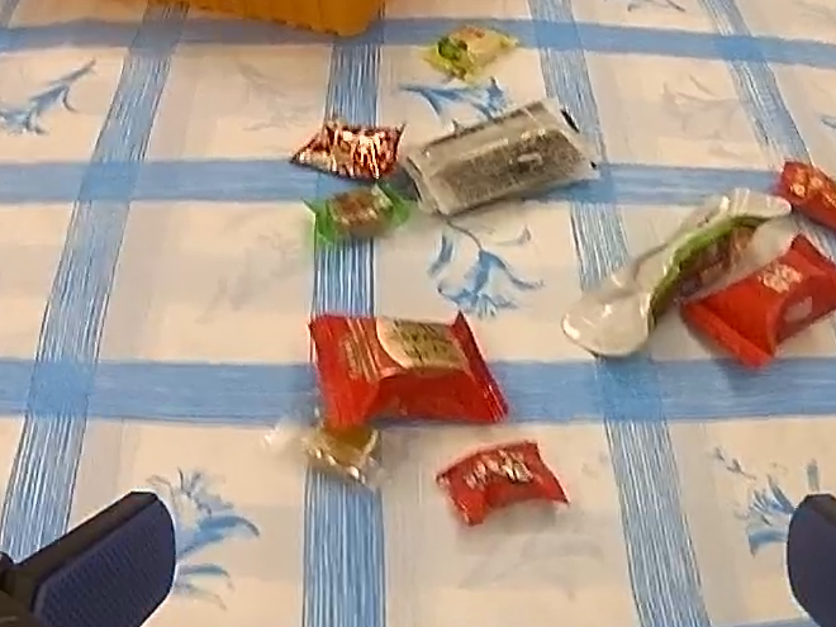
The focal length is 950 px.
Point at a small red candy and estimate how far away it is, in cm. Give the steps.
Location: (503, 481)
Edges: (447, 495), (551, 469)
Size in the image = √((551 − 447)² + (495 − 469)²) = 107 px
Actual size ≈ 3.8 cm
Distance from the camera = focal length × actual size / size in the image = 950 × 3.8 / 107 = 33.7 cm
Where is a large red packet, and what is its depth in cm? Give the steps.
Location: (408, 367)
Edges: (406, 321), (410, 418)
Size in the image = √((410 − 406)² + (418 − 321)²) = 97 px
Actual size ≈ 3.5 cm
Distance from the camera = focal length × actual size / size in the image = 950 × 3.5 / 97 = 34.3 cm
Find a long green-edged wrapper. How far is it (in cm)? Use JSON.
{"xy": [671, 270], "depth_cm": 36.5}
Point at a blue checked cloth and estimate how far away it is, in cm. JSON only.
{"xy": [760, 42], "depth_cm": 54.3}
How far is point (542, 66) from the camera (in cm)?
50.1
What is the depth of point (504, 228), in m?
0.419
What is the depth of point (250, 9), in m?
0.503
